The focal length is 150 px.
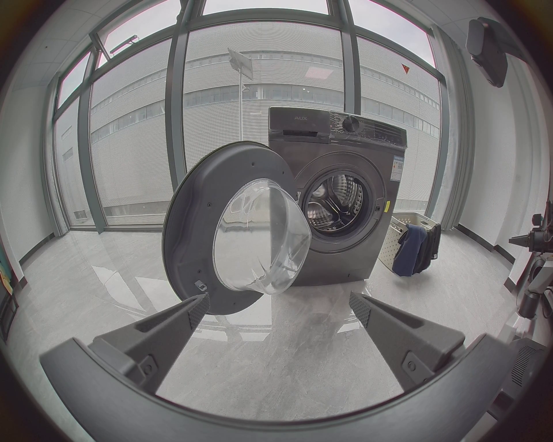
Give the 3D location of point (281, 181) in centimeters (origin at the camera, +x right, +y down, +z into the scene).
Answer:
(1.5, -10.8, 40.9)

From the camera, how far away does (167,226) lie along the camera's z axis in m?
0.202

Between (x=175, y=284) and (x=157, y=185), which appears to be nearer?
(x=175, y=284)

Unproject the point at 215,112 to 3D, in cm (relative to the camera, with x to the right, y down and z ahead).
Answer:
(-50.1, -88.8, 101.5)

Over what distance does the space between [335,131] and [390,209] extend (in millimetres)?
436

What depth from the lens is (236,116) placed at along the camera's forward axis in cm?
104.3

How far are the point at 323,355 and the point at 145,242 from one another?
5.334 feet

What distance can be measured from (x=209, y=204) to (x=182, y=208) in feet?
0.143

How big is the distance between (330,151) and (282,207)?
300 mm

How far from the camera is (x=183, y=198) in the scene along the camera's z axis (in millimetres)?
211

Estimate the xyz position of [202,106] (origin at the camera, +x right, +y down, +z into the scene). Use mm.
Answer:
(-615, -953, 980)

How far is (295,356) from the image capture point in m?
0.452

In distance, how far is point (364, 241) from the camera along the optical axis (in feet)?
2.181

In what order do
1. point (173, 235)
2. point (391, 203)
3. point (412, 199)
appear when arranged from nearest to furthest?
point (173, 235) < point (391, 203) < point (412, 199)

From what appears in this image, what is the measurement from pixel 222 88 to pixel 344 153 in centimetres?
115.9

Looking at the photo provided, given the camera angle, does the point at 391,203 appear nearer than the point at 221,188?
No

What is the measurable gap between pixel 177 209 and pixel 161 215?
1548 mm

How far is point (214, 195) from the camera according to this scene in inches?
9.49

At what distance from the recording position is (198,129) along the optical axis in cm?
105.9

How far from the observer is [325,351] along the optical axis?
0.461m

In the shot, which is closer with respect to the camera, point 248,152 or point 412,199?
point 248,152

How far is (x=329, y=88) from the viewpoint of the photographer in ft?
3.134

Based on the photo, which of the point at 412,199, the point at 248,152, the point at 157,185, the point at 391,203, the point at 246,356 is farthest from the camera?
the point at 412,199
